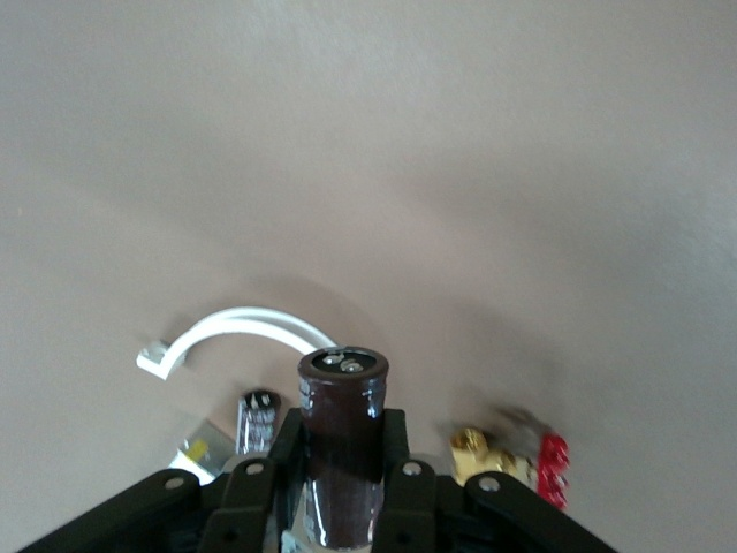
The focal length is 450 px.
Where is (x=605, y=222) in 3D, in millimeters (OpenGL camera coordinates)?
(133, 33, -254)

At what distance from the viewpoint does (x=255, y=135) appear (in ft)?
0.917

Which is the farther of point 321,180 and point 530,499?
point 321,180

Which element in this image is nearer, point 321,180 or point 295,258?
point 321,180

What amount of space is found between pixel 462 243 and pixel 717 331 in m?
0.158

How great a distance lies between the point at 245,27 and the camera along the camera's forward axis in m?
0.260

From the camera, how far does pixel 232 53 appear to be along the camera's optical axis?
0.874ft

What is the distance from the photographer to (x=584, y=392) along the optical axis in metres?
0.289

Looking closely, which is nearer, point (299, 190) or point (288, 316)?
point (299, 190)

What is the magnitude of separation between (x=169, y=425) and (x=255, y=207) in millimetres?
210

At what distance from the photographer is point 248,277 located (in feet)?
1.027

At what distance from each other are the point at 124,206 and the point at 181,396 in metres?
0.156

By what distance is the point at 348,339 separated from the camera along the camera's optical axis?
0.312m

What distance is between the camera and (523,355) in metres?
0.289

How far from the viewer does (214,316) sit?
1.057ft

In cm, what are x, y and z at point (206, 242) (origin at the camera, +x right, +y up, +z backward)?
(-11.6, 2.7, -31.1)

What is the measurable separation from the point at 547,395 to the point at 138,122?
325 mm

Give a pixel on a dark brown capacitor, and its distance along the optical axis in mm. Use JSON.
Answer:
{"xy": [342, 445], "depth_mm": 137}
